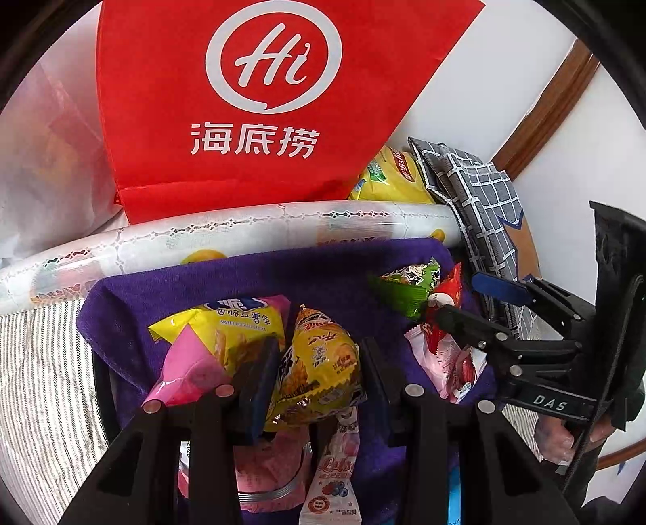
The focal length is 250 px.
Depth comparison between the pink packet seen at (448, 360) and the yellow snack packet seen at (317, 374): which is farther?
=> pink packet
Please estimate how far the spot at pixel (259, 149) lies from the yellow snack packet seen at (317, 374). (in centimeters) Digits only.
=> 15.7
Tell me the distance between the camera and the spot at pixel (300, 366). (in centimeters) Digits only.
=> 10.0
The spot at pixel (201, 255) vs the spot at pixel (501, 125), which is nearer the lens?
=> spot at pixel (201, 255)
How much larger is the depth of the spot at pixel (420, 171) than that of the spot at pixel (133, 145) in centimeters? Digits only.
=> 21.0
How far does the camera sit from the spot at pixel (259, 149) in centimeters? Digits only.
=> 16.3
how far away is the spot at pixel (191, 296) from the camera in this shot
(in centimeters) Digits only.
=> 15.5
